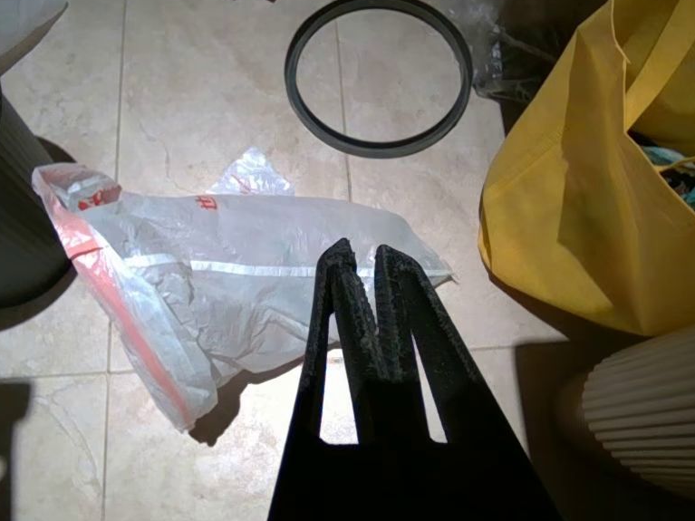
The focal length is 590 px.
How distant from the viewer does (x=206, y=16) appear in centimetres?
83.1

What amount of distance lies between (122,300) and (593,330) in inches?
21.65

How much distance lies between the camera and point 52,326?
697 mm

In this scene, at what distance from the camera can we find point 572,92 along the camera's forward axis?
1.744 ft

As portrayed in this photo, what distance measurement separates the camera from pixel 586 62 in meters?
0.502

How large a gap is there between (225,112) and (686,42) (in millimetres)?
538

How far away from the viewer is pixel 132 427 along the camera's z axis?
66.0 cm

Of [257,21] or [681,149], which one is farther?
[257,21]

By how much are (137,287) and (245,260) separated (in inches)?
4.81

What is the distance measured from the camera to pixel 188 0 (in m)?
0.838

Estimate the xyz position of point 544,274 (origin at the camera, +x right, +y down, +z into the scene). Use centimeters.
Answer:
(21.4, 1.6, 64.6)

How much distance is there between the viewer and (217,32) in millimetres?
823

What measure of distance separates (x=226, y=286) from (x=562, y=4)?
584 mm

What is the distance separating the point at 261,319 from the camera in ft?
1.866

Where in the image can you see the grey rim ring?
(379, 149)

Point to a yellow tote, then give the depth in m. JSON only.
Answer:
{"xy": [605, 230], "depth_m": 0.560}

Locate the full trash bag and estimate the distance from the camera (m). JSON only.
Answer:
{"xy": [216, 275], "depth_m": 0.535}

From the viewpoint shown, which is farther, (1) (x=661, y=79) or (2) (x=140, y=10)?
(2) (x=140, y=10)

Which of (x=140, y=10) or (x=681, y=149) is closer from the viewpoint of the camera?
(x=681, y=149)

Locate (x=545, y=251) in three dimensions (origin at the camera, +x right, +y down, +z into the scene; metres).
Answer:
(0.211, -0.009, 0.636)
